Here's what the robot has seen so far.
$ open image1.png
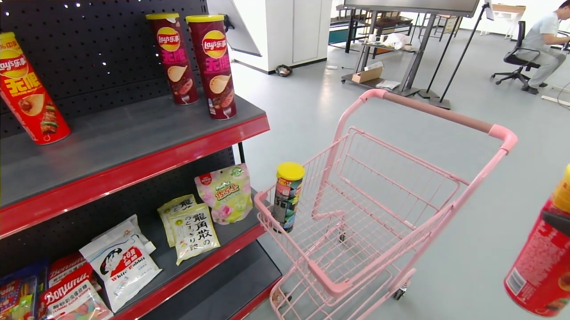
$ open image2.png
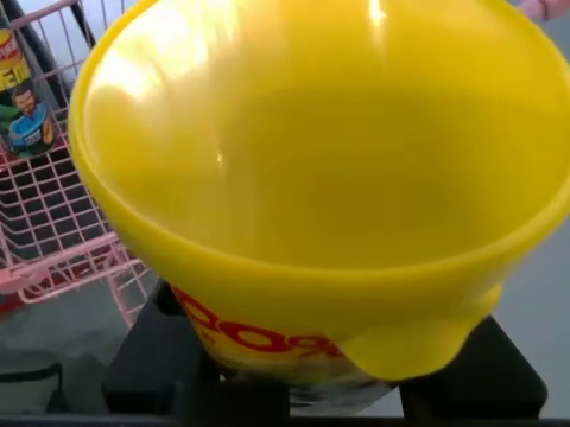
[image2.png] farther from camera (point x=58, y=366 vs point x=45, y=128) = point x=58, y=366
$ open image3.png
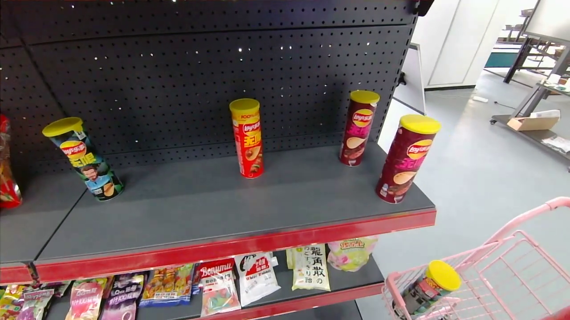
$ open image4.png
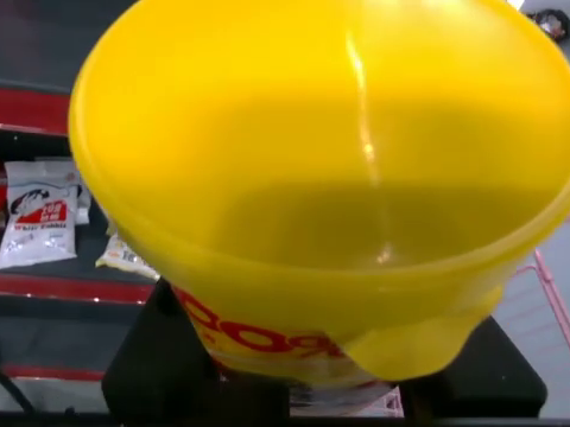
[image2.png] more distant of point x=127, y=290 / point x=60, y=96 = point x=127, y=290
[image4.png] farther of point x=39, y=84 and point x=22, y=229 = point x=22, y=229
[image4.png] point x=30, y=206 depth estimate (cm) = 71.2
